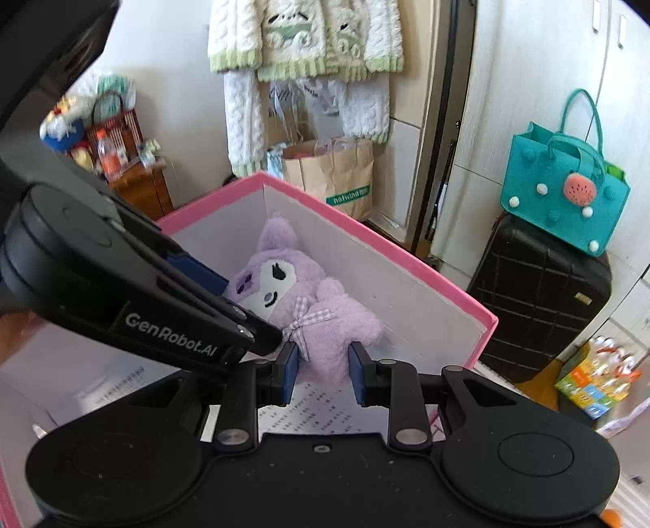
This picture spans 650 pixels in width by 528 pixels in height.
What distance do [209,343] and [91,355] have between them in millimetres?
187

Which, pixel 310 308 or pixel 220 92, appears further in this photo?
pixel 220 92

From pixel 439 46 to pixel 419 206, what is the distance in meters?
0.641

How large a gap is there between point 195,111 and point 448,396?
136.8 cm

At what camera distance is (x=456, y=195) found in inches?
32.96

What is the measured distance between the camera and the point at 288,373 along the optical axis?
11.2 centimetres

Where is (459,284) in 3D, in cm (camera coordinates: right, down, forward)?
(49.5, 1.0, 101.4)

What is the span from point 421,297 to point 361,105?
0.937 metres

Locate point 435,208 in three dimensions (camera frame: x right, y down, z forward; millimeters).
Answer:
(387, -249, 959)

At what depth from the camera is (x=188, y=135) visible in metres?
1.119

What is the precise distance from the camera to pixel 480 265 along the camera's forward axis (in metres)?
0.686

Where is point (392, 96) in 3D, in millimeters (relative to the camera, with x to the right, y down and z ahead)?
(241, -631, 874)

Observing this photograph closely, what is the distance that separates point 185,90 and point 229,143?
1.760 ft

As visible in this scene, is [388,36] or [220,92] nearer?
[388,36]

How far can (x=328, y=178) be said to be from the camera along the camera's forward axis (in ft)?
3.015

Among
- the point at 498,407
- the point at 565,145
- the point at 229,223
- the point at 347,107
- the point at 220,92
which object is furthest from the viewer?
the point at 220,92

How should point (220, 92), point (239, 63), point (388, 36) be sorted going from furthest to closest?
point (220, 92), point (388, 36), point (239, 63)

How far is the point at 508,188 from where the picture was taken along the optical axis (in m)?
0.550

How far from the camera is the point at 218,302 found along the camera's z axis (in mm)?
104

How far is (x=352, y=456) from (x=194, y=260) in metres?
0.137

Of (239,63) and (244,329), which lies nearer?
(244,329)

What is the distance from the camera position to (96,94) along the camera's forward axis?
659 mm

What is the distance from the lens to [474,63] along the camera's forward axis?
0.550 m
